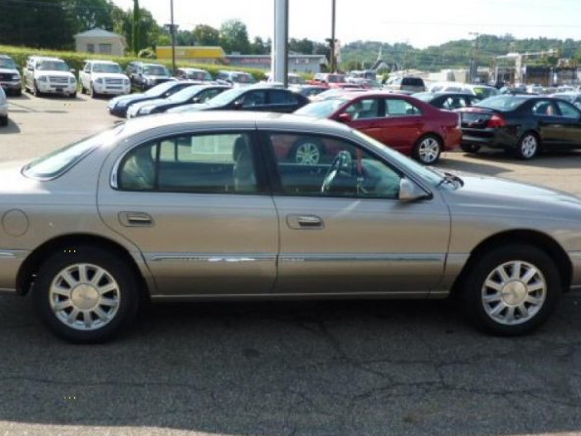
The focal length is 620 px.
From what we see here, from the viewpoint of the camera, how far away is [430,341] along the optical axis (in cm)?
448

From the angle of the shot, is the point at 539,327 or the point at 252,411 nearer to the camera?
the point at 252,411

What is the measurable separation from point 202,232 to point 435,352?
1785 millimetres

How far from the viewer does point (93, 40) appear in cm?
7470

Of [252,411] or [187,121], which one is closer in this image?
[252,411]

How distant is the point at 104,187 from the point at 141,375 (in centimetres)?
124

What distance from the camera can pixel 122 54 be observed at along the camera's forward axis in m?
76.9

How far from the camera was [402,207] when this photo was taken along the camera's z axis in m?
4.34

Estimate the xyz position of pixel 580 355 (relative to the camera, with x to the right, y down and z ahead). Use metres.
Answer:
(1.98, 0.94, 4.38)

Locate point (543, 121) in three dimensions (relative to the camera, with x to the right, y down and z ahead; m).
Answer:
(6.01, -2.30, 15.05)

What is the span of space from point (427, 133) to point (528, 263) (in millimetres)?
9114

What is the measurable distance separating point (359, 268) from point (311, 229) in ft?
1.47

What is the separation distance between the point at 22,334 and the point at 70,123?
54.4 ft

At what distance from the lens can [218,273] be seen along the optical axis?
4.17 metres

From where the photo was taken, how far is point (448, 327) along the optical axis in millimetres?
4737

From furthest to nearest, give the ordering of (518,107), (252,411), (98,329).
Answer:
(518,107)
(98,329)
(252,411)

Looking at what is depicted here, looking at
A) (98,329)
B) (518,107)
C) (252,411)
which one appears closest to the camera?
(252,411)

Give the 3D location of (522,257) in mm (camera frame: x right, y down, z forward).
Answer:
(1639, 277, 4487)

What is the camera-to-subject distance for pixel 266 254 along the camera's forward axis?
4.18 metres

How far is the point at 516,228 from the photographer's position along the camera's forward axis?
175 inches

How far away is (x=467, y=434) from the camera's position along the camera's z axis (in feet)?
11.0

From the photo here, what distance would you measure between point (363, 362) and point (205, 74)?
114 feet

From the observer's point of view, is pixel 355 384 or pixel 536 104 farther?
pixel 536 104
